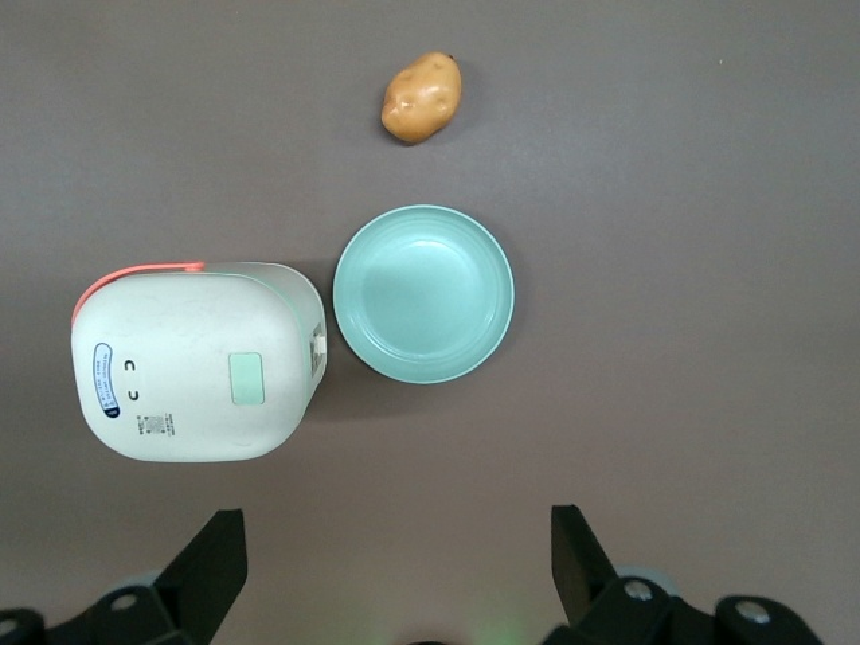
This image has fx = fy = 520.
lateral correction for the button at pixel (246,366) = left
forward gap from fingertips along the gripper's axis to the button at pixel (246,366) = 25.9 centimetres
